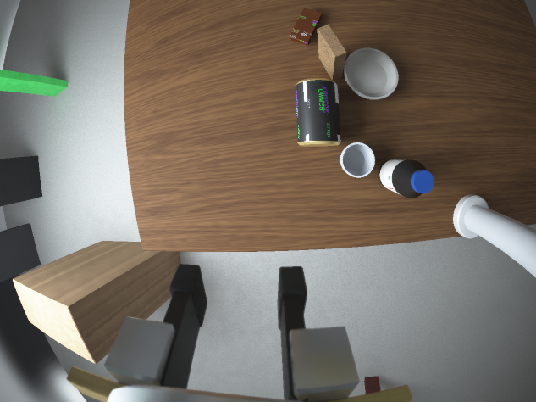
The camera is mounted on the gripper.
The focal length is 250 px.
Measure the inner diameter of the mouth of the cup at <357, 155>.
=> 53 mm.
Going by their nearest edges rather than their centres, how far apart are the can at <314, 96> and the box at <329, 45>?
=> 16 mm.
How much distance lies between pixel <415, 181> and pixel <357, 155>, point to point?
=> 166 mm.
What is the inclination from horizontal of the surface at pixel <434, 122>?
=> 0 deg.
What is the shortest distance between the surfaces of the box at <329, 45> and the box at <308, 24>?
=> 33 mm.
